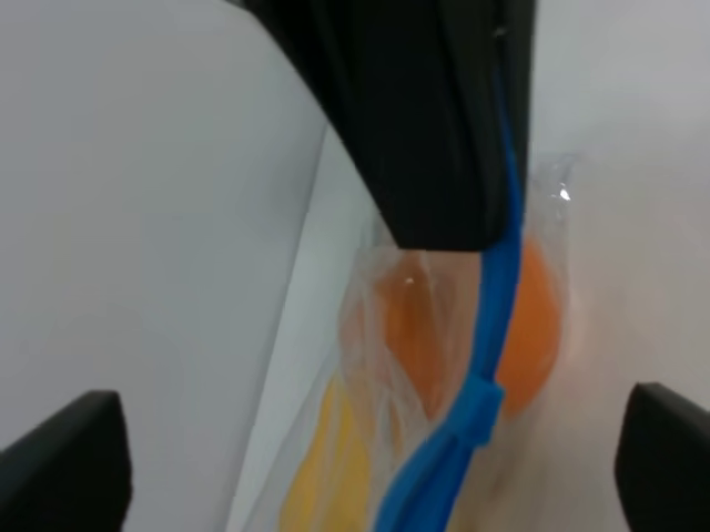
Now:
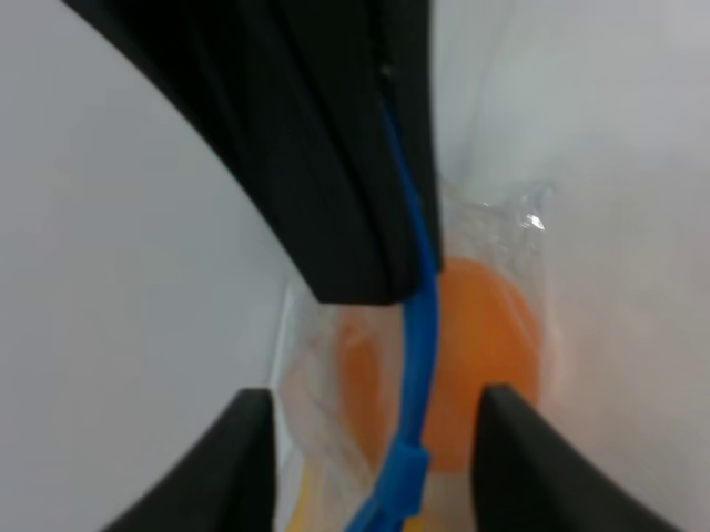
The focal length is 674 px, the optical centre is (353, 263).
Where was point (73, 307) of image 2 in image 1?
[89, 242]
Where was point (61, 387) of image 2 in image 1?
[73, 320]
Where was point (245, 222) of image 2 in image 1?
[262, 170]
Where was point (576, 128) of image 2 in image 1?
[610, 101]
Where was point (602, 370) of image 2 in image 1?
[618, 341]
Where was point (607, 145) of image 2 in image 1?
[641, 121]
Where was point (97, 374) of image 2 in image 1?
[109, 310]
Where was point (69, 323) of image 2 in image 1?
[84, 257]
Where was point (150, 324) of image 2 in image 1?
[163, 265]
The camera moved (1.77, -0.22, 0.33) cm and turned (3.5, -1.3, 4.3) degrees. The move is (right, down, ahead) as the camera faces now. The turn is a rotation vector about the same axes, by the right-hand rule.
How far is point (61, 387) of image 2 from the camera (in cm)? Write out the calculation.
Same point in image 1: (73, 320)
Lens distortion: small
Corrected for the turn = (73, 320) rotated by (-3.5, 1.3, -4.3) degrees = (95, 381)
Shift in x = 95 - 61 = 34 px
Pixels from centre = 95 - 353 = -258 px
Depth = (focal length · move right - pixels from centre · move ahead) / shift = (674 · 1.77 - (-258) · 0.33) / 34 = (1192.98 - (-85.14)) / 34 = 1278.12 / 34 = 37.6 cm
